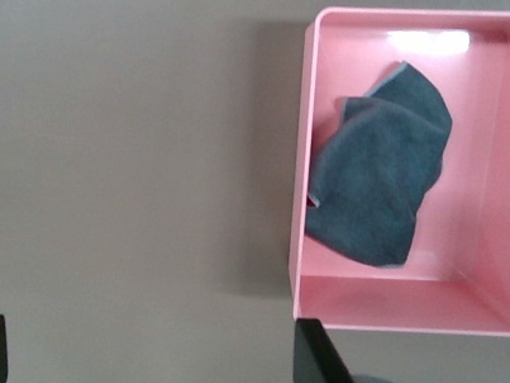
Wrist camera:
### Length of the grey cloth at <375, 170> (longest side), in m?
Approximately 0.226 metres.

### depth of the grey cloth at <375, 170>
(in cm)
Roughly 54.5 centimetres.

